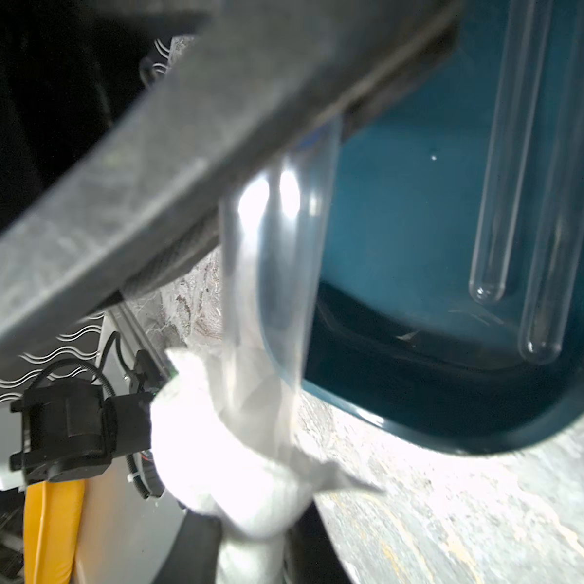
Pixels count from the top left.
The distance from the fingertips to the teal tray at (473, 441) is 7.1 centimeters.
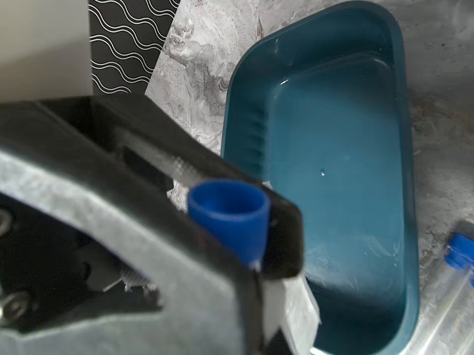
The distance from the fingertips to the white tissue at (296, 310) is 2.8 centimeters.
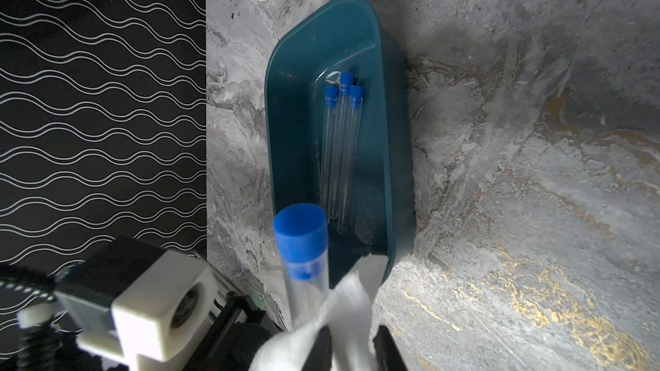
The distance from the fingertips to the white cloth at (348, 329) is 1.3 centimeters.
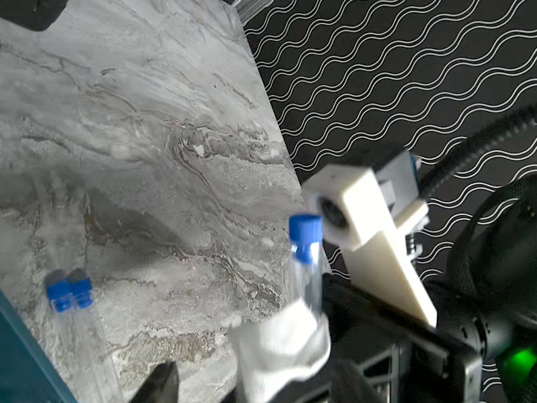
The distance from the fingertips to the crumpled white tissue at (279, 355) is 4.9 centimeters.
